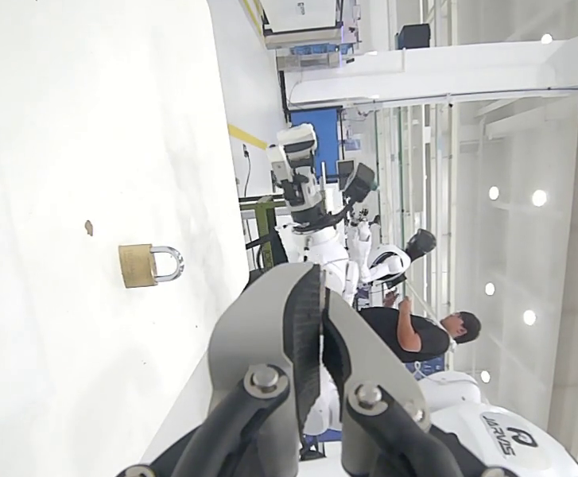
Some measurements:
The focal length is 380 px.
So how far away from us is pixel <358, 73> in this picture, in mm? 4549
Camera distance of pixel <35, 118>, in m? 0.318
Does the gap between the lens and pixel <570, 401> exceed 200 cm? Yep
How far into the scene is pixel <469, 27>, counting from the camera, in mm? 5271
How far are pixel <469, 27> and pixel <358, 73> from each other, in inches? 80.9
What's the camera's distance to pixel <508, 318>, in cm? 489.4
